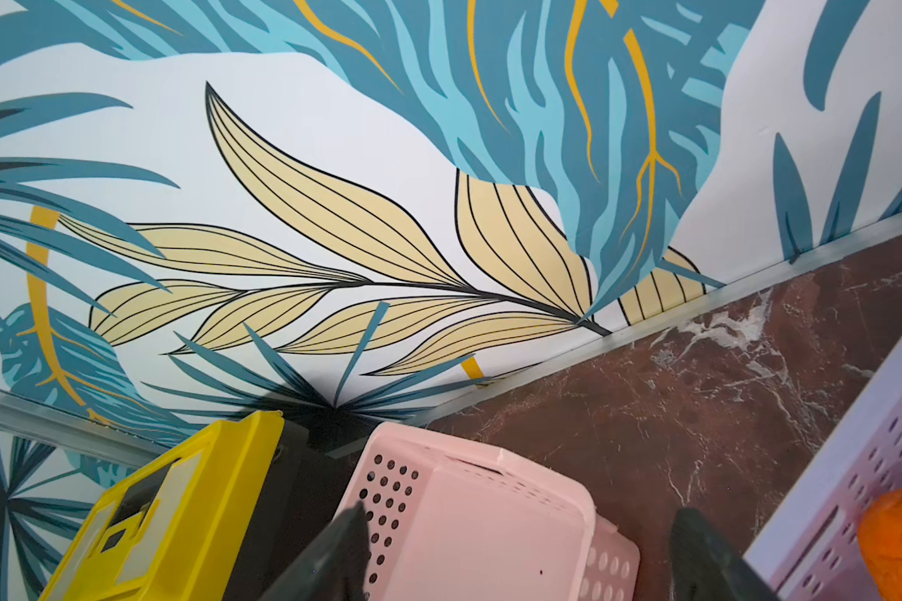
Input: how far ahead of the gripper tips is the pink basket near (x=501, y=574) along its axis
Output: 0.144 m
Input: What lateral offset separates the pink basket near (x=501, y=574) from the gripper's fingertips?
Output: left: 0.011 m
